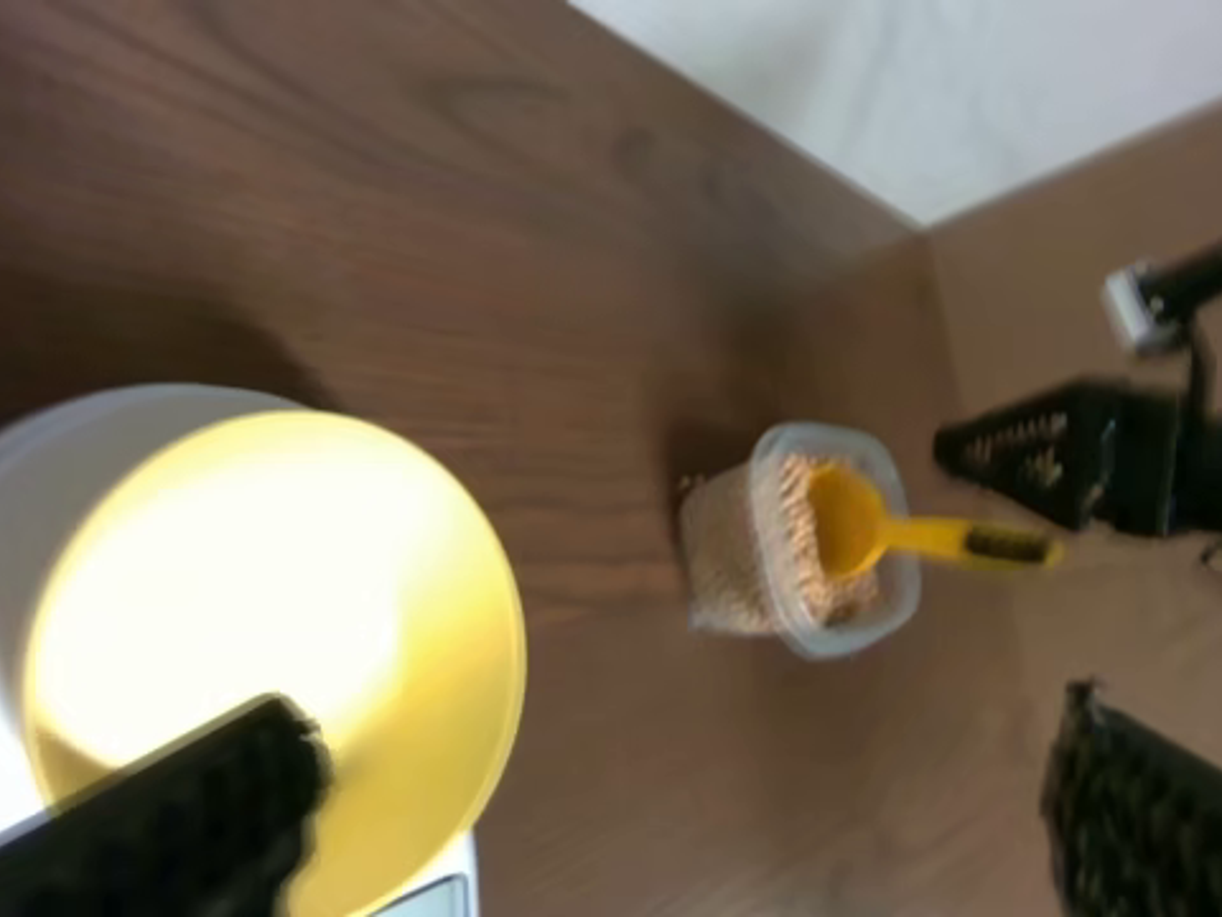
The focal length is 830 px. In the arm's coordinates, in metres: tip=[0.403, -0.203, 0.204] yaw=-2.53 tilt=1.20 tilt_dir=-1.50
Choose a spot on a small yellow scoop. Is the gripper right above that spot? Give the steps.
Small yellow scoop: at (859, 531)
Where the gripper would land: (25, 810)
Gap right in the image: about 0.327 m
Gap up in the image: about 0.164 m
Image right, in the arm's axes = (cos(yaw), sin(yaw)) = (cos(-2.53), sin(-2.53)) = (-0.819, -0.574)
Image up, in the arm's axes = (-sin(yaw), cos(yaw)) = (0.574, -0.819)
Move = gap right * image right + gap up * image up = 0.327 * (-0.819, -0.574) + 0.164 * (0.574, -0.819) = (-0.174, -0.322) m
New position = tip + move = (0.403, -0.203) + (-0.174, -0.322) = (0.229, -0.525) m
Length of the move = sqrt((-0.174)^2 + (-0.322)^2) = 0.366 m
Lined up (within 0.02 m)? 0.366 >= 0.02, so no
